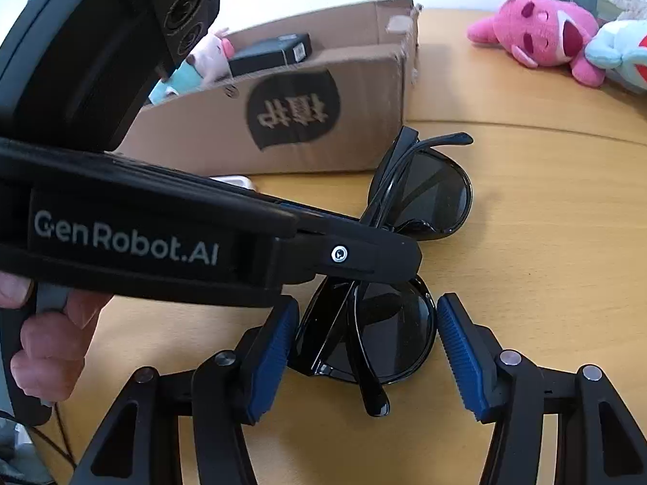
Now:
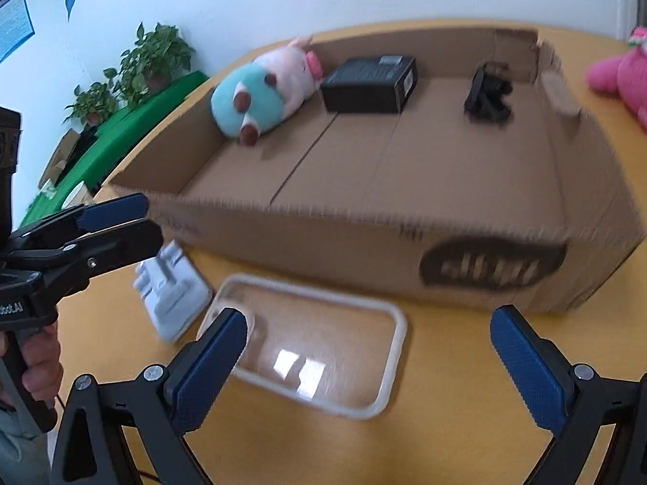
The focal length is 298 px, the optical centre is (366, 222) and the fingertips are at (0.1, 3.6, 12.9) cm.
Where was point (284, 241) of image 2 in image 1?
[171, 132]
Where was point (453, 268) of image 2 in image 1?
[267, 120]
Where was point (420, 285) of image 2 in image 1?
[258, 150]
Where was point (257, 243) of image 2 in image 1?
[157, 144]
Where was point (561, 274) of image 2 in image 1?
[346, 106]
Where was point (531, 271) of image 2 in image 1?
[318, 107]
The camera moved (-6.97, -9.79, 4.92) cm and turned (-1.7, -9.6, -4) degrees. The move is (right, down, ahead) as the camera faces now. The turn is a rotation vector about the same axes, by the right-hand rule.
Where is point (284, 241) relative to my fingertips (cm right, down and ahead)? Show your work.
Match in image 1: (171, 132)
Lens distortion: too large to triangulate
Depth by eye ≈ 16.6 cm
Right of the camera = (x - centre x) · depth / focal length = (284 - 366) · 16.6 / 298 = -4.6 cm
Down from the camera = (y - centre y) · depth / focal length = (241 - 222) · 16.6 / 298 = 1.1 cm
From the fingertips = (right, down, depth) - fingertips = (-4.6, 1.1, 16.6) - (0.1, 3.6, 12.9) = (-4.7, -2.5, 3.7) cm
Would the fingertips close on that exact spot? no
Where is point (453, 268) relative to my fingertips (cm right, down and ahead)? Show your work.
Match in image 1: (267, 120)
Lens distortion: too large to triangulate
Depth by eye ≈ 13.4 cm
Right of the camera ≈ 4.1 cm
Down from the camera ≈ 2.2 cm
From the fingertips = (right, down, depth) - fingertips = (4.1, 2.2, 13.4) - (0.1, 3.6, 12.9) = (4.0, -1.4, 0.5) cm
Would the fingertips close on that exact spot? maybe
